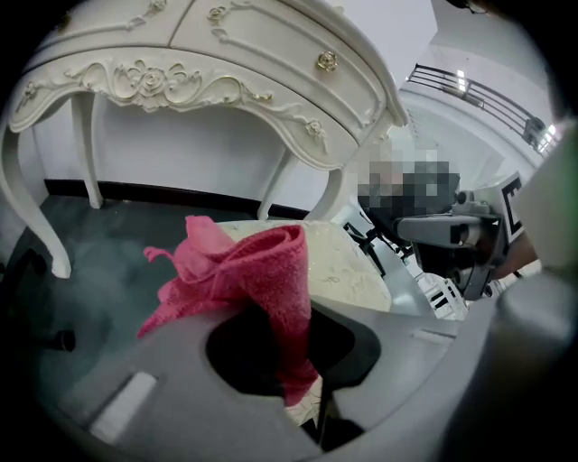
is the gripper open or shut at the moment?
it looks closed around what it's holding.

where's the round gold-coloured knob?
it's on the front of a drawer in the ornate cream table.

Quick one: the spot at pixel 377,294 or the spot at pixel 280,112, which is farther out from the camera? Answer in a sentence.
In terms of distance to the camera, between the spot at pixel 280,112 and the spot at pixel 377,294 the larger belongs to the spot at pixel 377,294.

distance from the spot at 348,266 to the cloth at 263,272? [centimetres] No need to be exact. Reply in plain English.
Straight-line distance, the spot at 348,266 to the cloth at 263,272: 20 cm.

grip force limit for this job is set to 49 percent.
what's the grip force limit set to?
49 percent

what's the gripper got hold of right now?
it's holding a pinkish-red cloth.

